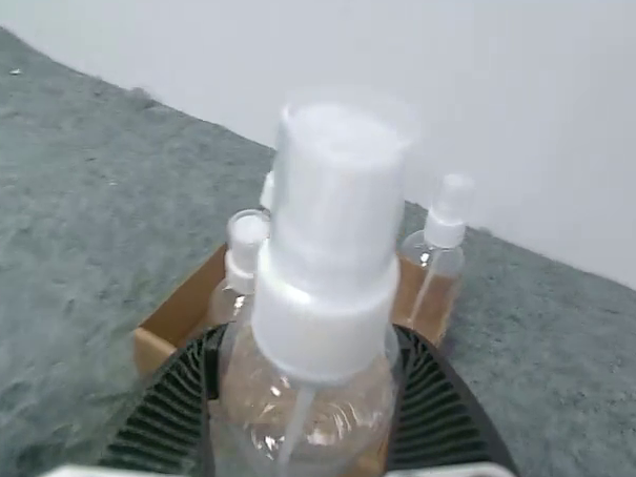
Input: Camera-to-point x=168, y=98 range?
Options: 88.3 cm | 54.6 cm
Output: 54.6 cm
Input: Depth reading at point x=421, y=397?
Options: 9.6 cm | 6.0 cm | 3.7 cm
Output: 9.6 cm
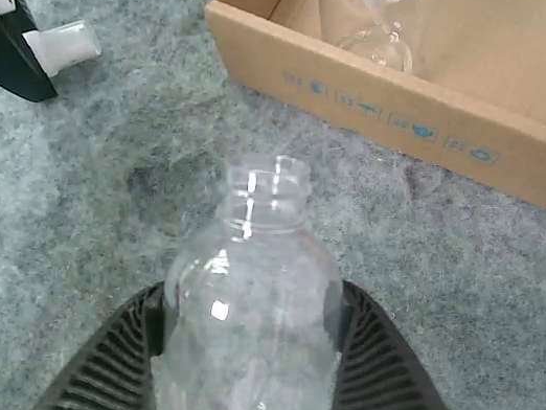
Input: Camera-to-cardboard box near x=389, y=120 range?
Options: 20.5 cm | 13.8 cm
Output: 20.5 cm
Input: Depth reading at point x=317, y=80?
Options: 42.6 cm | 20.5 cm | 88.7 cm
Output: 20.5 cm
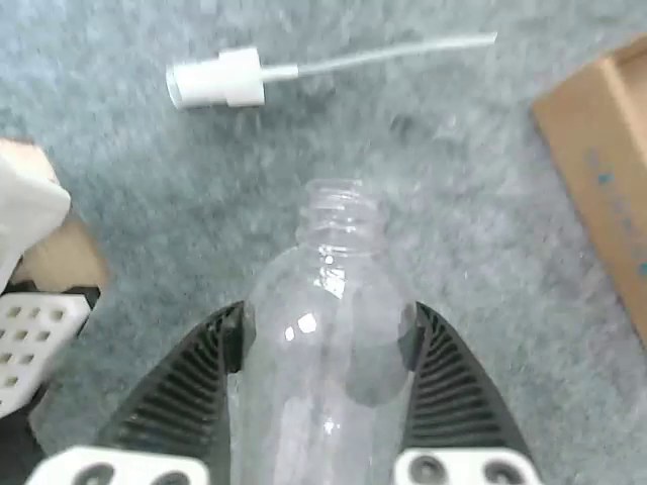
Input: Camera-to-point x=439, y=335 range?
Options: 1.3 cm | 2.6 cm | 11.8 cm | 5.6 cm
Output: 11.8 cm
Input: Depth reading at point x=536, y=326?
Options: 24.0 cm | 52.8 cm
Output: 24.0 cm
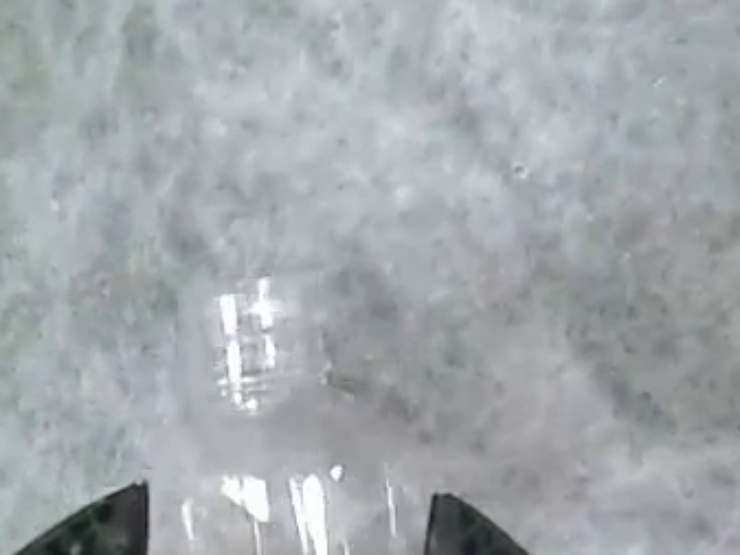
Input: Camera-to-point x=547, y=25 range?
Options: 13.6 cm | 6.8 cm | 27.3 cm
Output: 13.6 cm
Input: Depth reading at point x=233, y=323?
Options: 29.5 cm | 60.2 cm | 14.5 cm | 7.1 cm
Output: 14.5 cm
